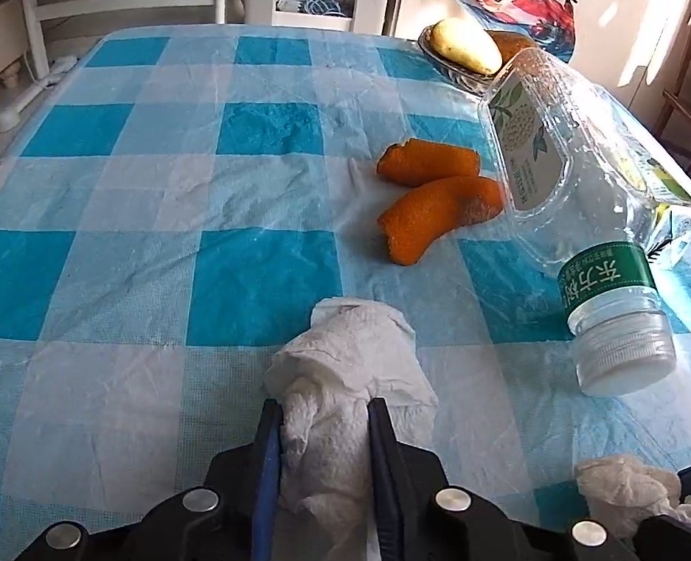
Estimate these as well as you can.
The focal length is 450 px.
Question: From where this photo was taken, how far away is the large white paper towel at pixel [347, 366]? Give it in centimetres. Answer in JSON.
Answer: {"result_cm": 11.7}

Question: For this image, determine the depth of the blue checked table at pixel [115, 263]. Give it in centimetres. Answer in JSON.
Answer: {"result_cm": 15.7}

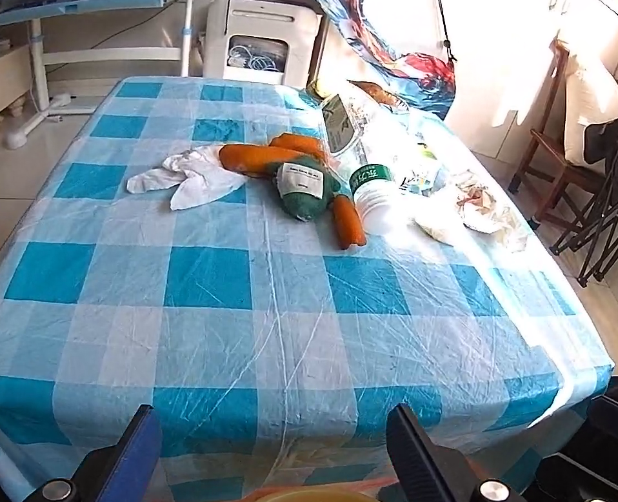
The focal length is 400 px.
Question: From where this photo was taken, how far away is point [295, 340]? Give it in centimetres. Answer in JSON.
Answer: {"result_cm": 22.7}

Question: For this image, determine the depth of the bench at pixel [273, 302]. Give it in centimetres. Answer in JSON.
Answer: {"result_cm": 24.6}

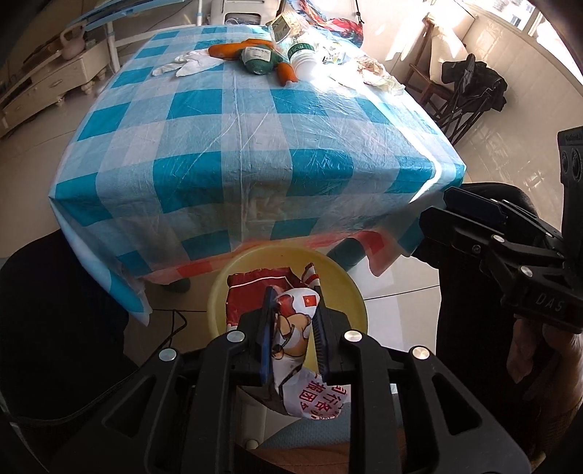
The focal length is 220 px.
Question: From where this photo was taken, how far away is the white tissue at pixel [189, 64]? Give it in centimetres. Answer in JSON.
Answer: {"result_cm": 20.7}

Question: For this image, determine the depth of the blue checked cloth at pixel [254, 120]. Give it in centimetres. Answer in JSON.
Answer: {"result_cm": 18.2}

